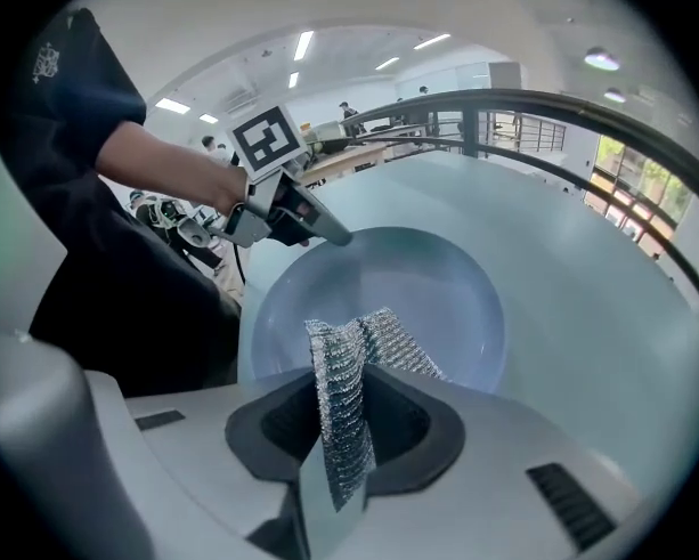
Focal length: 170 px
Which is closer to the camera if you compare point (314, 376) and the plate at pixel (437, 282)? point (314, 376)
Please verify whether the lens is less than 10 in from the scrubber at pixel (385, 339). yep
Estimate depth: point (484, 167). [inches] No need to be exact. 16 in
I need to know: is point (293, 213) over 13 in from the camera? nope
